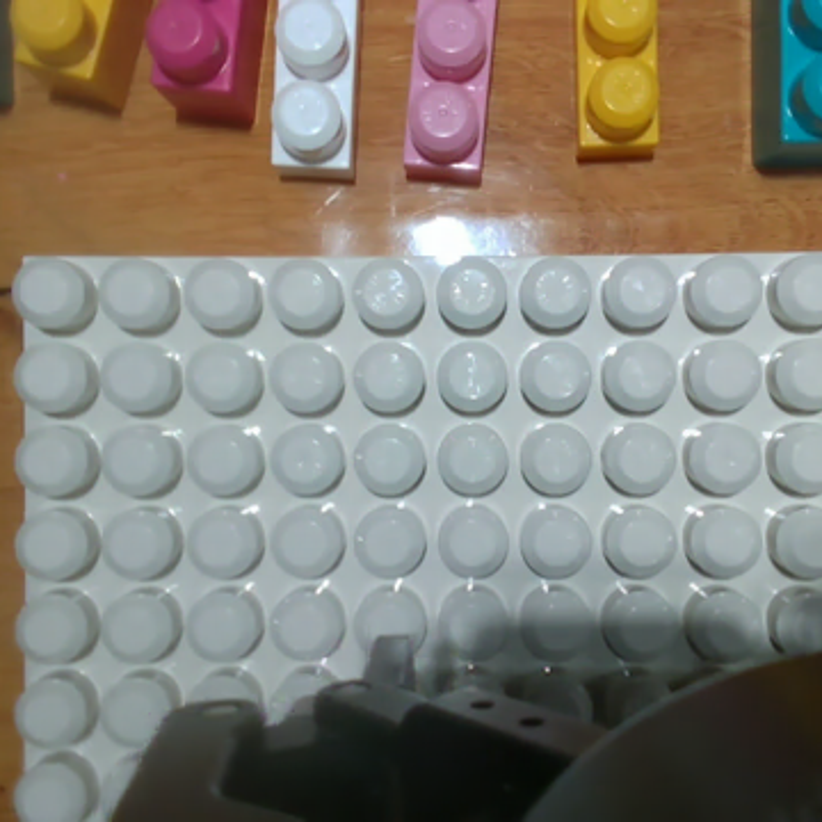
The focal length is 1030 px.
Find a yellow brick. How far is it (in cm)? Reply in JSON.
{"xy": [78, 35], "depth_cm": 37.7}
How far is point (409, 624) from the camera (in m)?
0.390
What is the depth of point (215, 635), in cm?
38.5
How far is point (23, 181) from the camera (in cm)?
42.5
